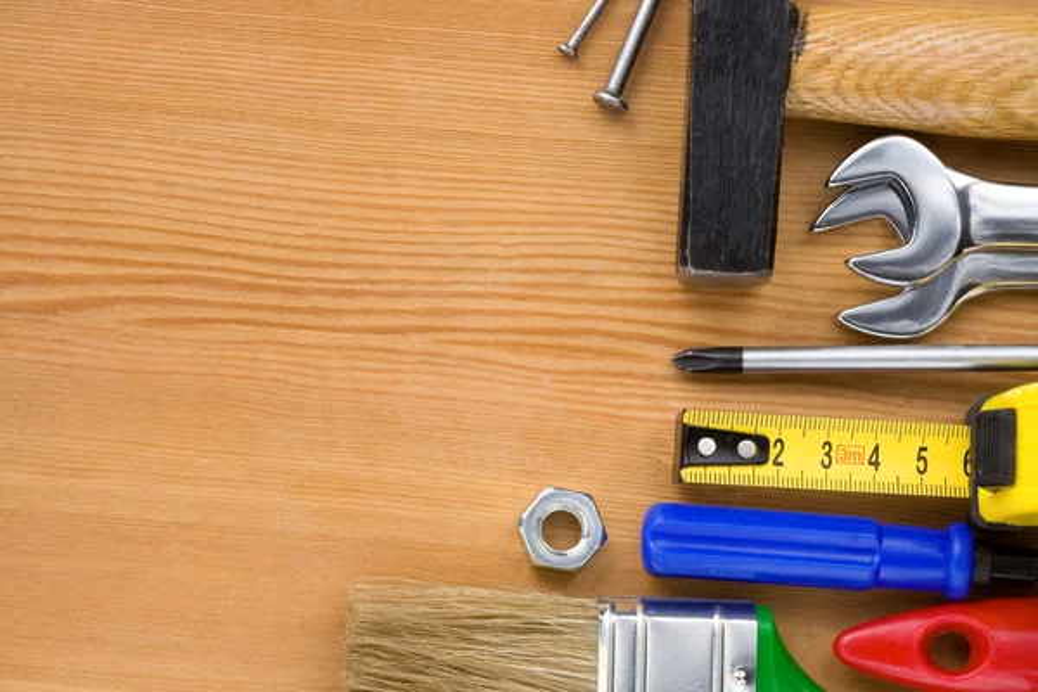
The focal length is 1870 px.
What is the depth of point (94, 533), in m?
0.398
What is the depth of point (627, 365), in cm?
40.1
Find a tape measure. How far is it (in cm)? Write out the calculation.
Pixel: (822, 455)
Opposite edges: (677, 445), (971, 462)
Apparent span = √((971 - 677)² + (462 - 445)²) = 294 px
Actual span ≈ 6.1 cm
Distance from the camera = focal length × actual span / apparent span = 1870 × 6.1 / 294 = 38.8 cm
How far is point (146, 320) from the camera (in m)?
0.401
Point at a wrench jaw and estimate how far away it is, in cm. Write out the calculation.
Pixel: (921, 206)
Opposite edges: (886, 137), (924, 277)
Apparent span = √((924 - 886)² + (277 - 137)²) = 145 px
Actual span ≈ 3.1 cm
Distance from the camera = focal length × actual span / apparent span = 1870 × 3.1 / 145 = 40.0 cm
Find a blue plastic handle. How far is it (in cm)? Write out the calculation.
Pixel: (805, 549)
Opposite edges: (642, 538), (971, 563)
Apparent span = √((971 - 642)² + (563 - 538)²) = 330 px
Actual span ≈ 6.7 cm
Distance from the camera = focal length × actual span / apparent span = 1870 × 6.7 / 330 = 38.0 cm
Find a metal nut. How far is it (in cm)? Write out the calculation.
Pixel: (585, 530)
Opposite edges: (526, 545), (597, 512)
Apparent span = √((597 - 526)² + (545 - 512)²) = 78 px
Actual span ≈ 1.6 cm
Distance from the camera = focal length × actual span / apparent span = 1870 × 1.6 / 78 = 38.4 cm
